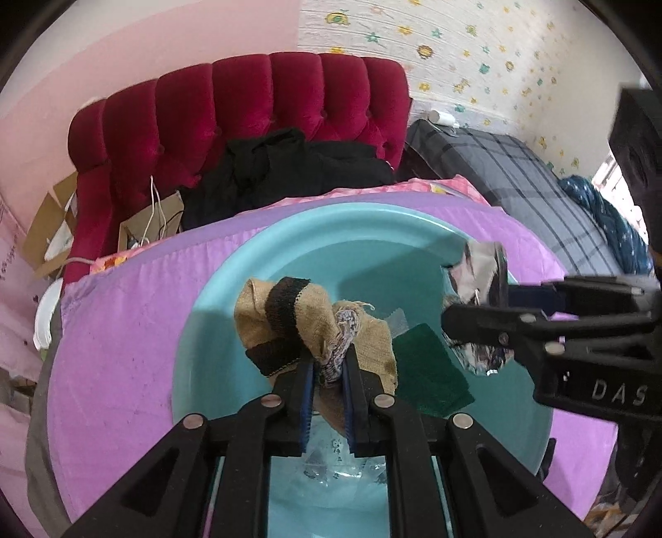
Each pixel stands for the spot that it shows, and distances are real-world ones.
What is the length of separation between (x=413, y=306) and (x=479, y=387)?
10.5 cm

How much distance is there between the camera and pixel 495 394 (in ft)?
0.577

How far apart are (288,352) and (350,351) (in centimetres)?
3.1

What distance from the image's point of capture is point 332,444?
18.0 cm

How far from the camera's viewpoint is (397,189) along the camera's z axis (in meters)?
0.392

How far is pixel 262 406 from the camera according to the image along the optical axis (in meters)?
0.075

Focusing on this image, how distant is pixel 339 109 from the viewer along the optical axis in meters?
0.717

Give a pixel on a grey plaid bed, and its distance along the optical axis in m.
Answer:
(516,174), 0.950 m

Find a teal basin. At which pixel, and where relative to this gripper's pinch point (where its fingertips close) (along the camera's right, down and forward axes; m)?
[352,248], offset (0.022, -0.066, 0.078)

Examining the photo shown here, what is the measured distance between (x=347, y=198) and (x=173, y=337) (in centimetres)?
28.2

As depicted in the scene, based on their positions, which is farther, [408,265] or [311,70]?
[311,70]

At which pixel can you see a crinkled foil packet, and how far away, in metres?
(475, 352), 0.118 metres

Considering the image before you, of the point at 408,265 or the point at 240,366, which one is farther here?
the point at 408,265

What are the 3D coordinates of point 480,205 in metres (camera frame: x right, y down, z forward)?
(0.269, -0.140, 0.369)

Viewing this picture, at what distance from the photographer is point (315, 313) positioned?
0.114 m

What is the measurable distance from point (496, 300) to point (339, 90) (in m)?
0.872

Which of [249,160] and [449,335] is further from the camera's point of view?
[249,160]

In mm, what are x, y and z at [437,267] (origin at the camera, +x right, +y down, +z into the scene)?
(100, -16, 213)

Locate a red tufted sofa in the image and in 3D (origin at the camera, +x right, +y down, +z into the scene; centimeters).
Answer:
[257,116], at (-21.4, -52.8, 64.1)

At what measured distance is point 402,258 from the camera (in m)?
0.218

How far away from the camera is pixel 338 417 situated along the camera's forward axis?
0.112 m
